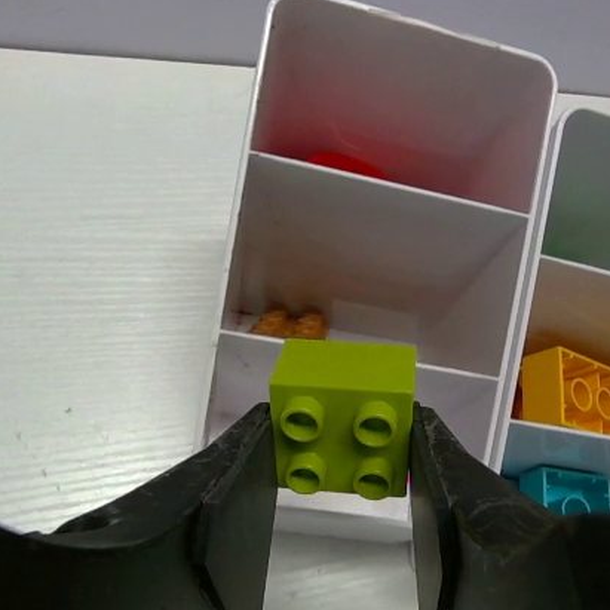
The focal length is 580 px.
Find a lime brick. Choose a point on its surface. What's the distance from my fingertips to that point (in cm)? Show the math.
Where the fingertips would meet: at (345, 420), depth ≈ 14.9 cm
Lime brick: at (342, 394), depth ≈ 12.8 cm
Forward = object depth − fingertip depth = 12.8 − 14.9 = -2.1 cm
Right of the fingertips ≈ 0.0 cm
Down from the fingertips ≈ -0.8 cm
Straight-line distance = √(forward² + right² + down²) = √((-2.1)² + 0.0² + (-0.8)²) = 2.2 cm
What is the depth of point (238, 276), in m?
0.21
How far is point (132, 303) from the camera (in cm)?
26.5
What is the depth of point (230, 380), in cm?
20.8
